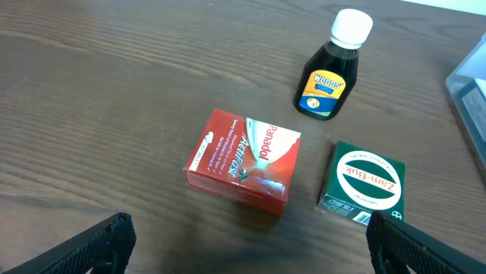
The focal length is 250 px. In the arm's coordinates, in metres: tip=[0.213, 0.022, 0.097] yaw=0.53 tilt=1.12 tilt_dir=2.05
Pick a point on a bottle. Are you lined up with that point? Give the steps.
Bottle: pixel (328, 79)
Where the gripper would land if lowered vertically: (227, 273)
Offset right in the picture ≈ 0.088 m
Offset up in the picture ≈ 0.158 m
Picture right, in the arm's axes = (cos(yaw), sin(yaw)) = (cos(0.53), sin(0.53)) = (0.863, 0.506)
Picture up, in the arm's axes = (-sin(yaw), cos(yaw)) = (-0.506, 0.863)
Move = offset right × picture right + offset up × picture up = 0.088 × (0.863, 0.506) + 0.158 × (-0.506, 0.863) = (-0.004, 0.181) m
Target = tip + move = (0.213, 0.022) + (-0.004, 0.181) = (0.209, 0.203) m
Length of the move = √((-0.004)² + 0.181²) = 0.181 m
Lined up (within 0.02 m)? 0.181 ≥ 0.02, so no
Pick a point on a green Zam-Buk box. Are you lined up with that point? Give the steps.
Green Zam-Buk box: pixel (365, 175)
Where the gripper would land if lowered vertically: (227, 273)
Offset right in the picture ≈ 0.116 m
Offset up in the picture ≈ 0.073 m
Picture right, in the arm's axes = (cos(yaw), sin(yaw)) = (cos(0.53), sin(0.53)) = (0.863, 0.506)
Picture up, in the arm's axes = (-sin(yaw), cos(yaw)) = (-0.506, 0.863)
Move = offset right × picture right + offset up × picture up = 0.116 × (0.863, 0.506) + 0.073 × (-0.506, 0.863) = (0.063, 0.122) m
Target = tip + move = (0.213, 0.022) + (0.063, 0.122) = (0.276, 0.144) m
Length of the move = √(0.063² + 0.122²) = 0.137 m
Lined up (within 0.02 m)? 0.137 ≥ 0.02, so no
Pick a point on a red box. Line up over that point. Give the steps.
Red box: pixel (240, 164)
Where the gripper would land if lowered vertically: (227, 273)
Offset right in the picture ≈ 0.006 m
Offset up in the picture ≈ 0.075 m
Picture right, in the arm's axes = (cos(yaw), sin(yaw)) = (cos(0.53), sin(0.53)) = (0.863, 0.506)
Picture up, in the arm's axes = (-sin(yaw), cos(yaw)) = (-0.506, 0.863)
Move = offset right × picture right + offset up × picture up = 0.006 × (0.863, 0.506) + 0.075 × (-0.506, 0.863) = (-0.033, 0.068) m
Target = tip + move = (0.213, 0.022) + (-0.033, 0.068) = (0.180, 0.090) m
Length of the move = √((-0.033)² + 0.068²) = 0.076 m
Lined up before moving (within 0.02 m)? 0.076 ≥ 0.02, so no
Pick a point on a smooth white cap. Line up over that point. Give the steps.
Smooth white cap: pixel (353, 22)
Where the gripper would land if lowered vertically: (227, 273)
Offset right in the picture ≈ 0.091 m
Offset up in the picture ≈ 0.168 m
Picture right, in the arm's axes = (cos(yaw), sin(yaw)) = (cos(0.53), sin(0.53)) = (0.863, 0.506)
Picture up, in the arm's axes = (-sin(yaw), cos(yaw)) = (-0.506, 0.863)
Move = offset right × picture right + offset up × picture up = 0.091 × (0.863, 0.506) + 0.168 × (-0.506, 0.863) = (-0.006, 0.191) m
Target = tip + move = (0.213, 0.022) + (-0.006, 0.191) = (0.207, 0.213) m
Length of the move = √((-0.006)² + 0.191²) = 0.191 m
Lined up before moving (within 0.02 m)? 0.191 ≥ 0.02, so no
